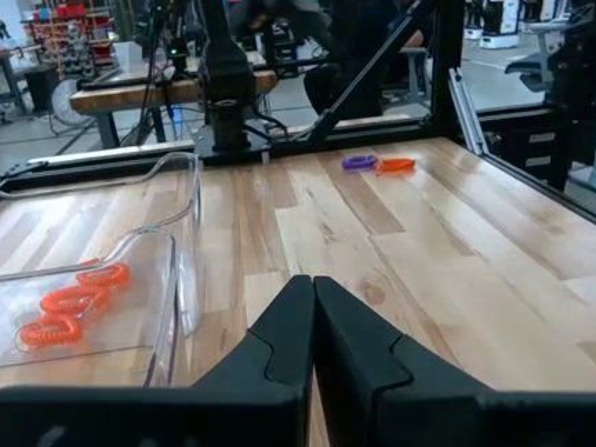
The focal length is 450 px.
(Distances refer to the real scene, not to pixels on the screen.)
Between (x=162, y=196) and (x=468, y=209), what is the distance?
0.409 meters

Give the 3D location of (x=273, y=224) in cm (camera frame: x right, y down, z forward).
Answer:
(-2.9, 0.1, 51.9)

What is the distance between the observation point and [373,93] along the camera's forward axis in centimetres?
84.1

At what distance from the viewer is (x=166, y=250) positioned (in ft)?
1.576

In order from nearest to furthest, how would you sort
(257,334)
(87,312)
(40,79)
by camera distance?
(257,334)
(87,312)
(40,79)

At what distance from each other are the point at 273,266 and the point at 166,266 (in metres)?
0.111

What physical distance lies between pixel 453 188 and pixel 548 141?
1.161 feet

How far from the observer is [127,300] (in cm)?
40.1

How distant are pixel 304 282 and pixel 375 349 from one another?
34 mm

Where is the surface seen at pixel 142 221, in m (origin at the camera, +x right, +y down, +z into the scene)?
(-0.199, -0.003, 0.564)

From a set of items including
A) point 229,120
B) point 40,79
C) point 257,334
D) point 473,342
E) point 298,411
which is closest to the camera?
point 298,411

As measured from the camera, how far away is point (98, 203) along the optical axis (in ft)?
2.075

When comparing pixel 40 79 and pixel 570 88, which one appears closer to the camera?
pixel 570 88

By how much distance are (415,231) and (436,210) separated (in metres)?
0.059

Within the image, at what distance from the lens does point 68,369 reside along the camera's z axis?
1.059 ft

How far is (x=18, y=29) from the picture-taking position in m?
3.489

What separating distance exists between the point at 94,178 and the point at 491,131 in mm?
678

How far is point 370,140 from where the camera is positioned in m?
0.760

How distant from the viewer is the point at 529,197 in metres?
0.533

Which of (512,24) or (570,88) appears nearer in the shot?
(570,88)

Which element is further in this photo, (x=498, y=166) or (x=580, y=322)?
(x=498, y=166)

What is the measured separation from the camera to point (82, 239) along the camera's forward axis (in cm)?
53.3

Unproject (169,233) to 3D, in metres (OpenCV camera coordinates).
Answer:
(-0.139, 0.011, 0.474)
